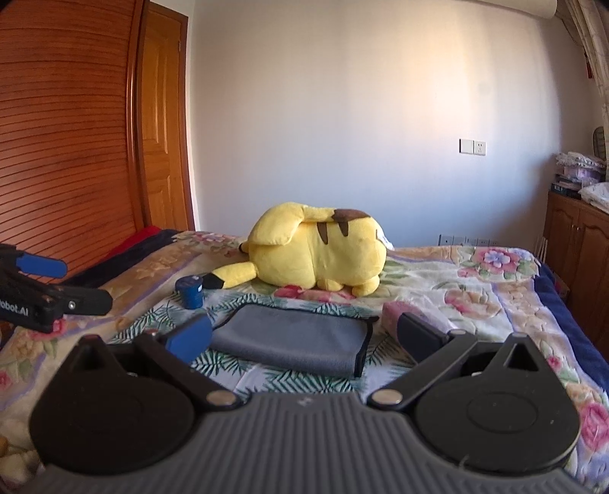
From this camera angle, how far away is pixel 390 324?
1.677 feet

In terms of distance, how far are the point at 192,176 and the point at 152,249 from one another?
3.864ft

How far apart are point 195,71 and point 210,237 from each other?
4.680ft

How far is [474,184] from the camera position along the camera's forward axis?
1.413 metres

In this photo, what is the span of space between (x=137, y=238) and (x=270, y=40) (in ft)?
4.803

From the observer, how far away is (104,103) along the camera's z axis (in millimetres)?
689

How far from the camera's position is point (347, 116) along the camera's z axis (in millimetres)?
1509

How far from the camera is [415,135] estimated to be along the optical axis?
143.2cm

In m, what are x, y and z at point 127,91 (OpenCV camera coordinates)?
(-0.654, -0.579, 0.762)

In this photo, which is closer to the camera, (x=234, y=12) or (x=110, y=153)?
(x=110, y=153)

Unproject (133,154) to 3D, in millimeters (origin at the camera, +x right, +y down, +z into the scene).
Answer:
(-635, -350, 862)

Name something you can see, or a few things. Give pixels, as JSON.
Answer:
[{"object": "wooden wardrobe", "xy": [65, 133]}]

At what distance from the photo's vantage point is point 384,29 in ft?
4.100

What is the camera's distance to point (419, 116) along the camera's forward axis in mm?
1390

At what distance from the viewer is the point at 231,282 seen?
718 mm

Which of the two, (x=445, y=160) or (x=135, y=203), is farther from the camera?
(x=445, y=160)

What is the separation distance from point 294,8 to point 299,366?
196.4cm

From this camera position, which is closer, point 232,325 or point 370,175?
point 232,325
